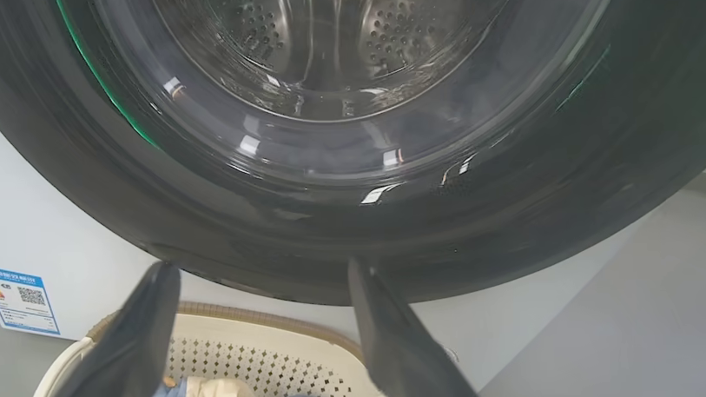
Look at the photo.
camera to point (271, 87) longer than camera to point (19, 131)? (Y/N)
Answer:
Y
Guess how far the blue label located at (21, 298) is from the lens. Report lengths in cm.
Answer:
approximately 39.6 cm
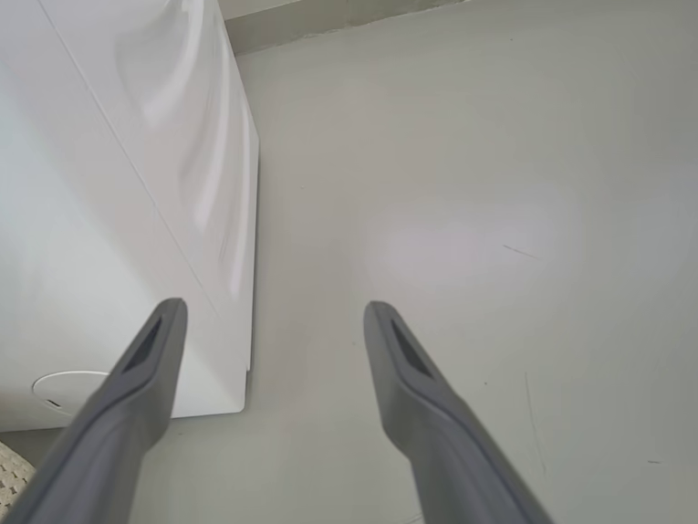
camera to point (234, 494) longer than camera to point (158, 183)? (Y/N)
Answer:
Y
Guess how far point (571, 55) is from the lens. Report lengths in cm.
Answer:
approximately 68.9 cm
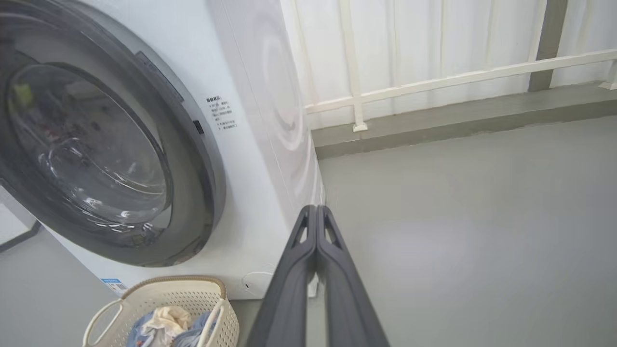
camera to point (417, 25) longer than camera to point (411, 119)? (Y/N)
Answer:
N
Guess how far point (171, 125) is from the lens. Report lengths in cm.
Answer:
approximately 29.8 cm
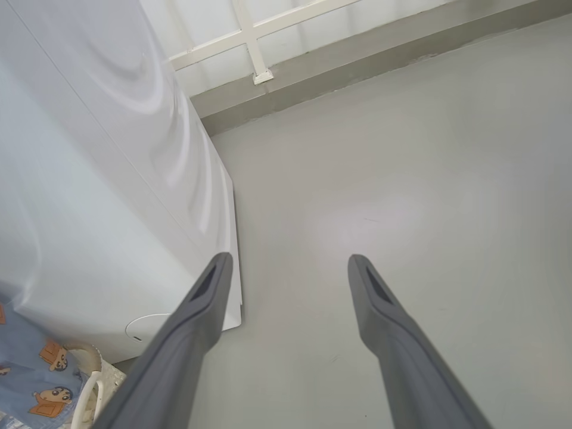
camera to point (299, 266) longer than camera to point (222, 153)? (Y/N)
Answer:
N
Guess how far the white rail located at (257, 59) is from the lens. Report lengths in cm.
Answer:
approximately 96.3 cm
